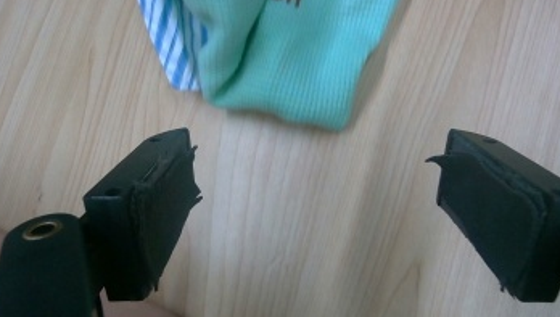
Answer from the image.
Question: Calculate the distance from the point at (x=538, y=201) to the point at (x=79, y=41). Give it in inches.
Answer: 10.7

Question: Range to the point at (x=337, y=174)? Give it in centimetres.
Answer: 17.3

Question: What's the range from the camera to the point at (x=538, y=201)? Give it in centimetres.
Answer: 6.6

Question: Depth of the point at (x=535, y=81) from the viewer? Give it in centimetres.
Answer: 15.1

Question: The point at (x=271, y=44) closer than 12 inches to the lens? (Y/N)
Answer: Y

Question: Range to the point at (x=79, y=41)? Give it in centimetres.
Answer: 24.2

